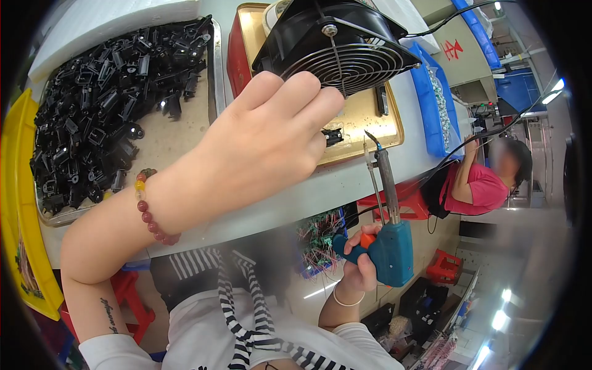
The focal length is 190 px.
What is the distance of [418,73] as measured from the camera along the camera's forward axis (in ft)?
1.301

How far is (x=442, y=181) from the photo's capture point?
0.757 metres

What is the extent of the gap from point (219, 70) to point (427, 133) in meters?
0.524

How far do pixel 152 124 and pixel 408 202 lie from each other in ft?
3.862

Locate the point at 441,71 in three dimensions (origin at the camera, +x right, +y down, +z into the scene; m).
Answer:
(0.597, -0.437, 0.463)

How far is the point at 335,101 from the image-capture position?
0.106 metres

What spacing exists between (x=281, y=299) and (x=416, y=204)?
35.07 inches

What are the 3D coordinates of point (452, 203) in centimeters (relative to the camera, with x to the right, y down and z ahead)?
(84.5, 11.0, 70.4)

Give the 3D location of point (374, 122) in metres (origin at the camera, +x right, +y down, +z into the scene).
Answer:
(0.123, -0.087, 0.245)

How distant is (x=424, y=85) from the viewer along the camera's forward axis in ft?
1.273

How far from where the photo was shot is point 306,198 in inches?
10.49

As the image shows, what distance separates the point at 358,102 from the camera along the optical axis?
232 millimetres

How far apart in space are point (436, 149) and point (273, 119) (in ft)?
1.635

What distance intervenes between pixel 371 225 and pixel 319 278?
24.07 inches

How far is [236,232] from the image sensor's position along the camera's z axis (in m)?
0.226

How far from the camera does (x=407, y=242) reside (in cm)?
17.0

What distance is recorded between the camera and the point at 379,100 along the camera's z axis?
9.65 inches

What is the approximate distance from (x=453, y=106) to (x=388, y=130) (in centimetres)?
54.2
